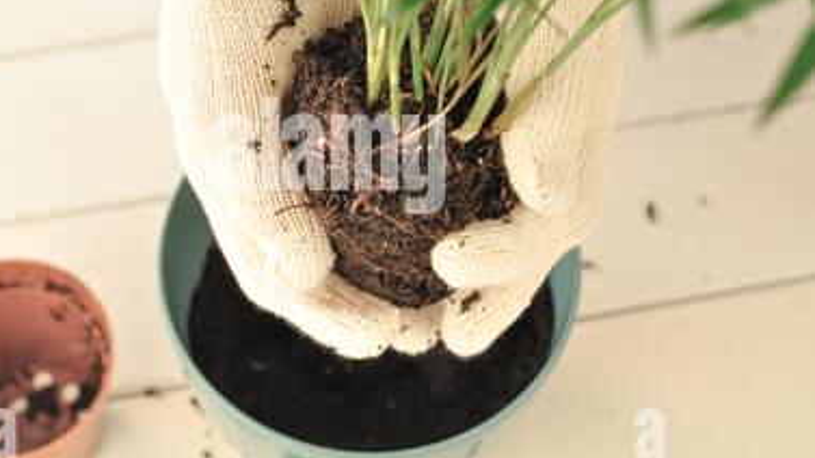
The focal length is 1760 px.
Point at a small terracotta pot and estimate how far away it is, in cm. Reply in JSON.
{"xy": [9, 370], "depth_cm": 80.2}
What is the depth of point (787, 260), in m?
0.823
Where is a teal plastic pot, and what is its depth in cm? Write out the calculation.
Location: (308, 454)
Opposite edges: (169, 325), (493, 428)
Span in pixels = sqrt((493 - 169)^2 + (428 - 325)^2) = 340 px
Real span: about 13.9 cm
Distance = focal length * real span / span in pixels = 1760 * 13.9 / 340 = 72.0 cm
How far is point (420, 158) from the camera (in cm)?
63.0
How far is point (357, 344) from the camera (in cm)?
65.7
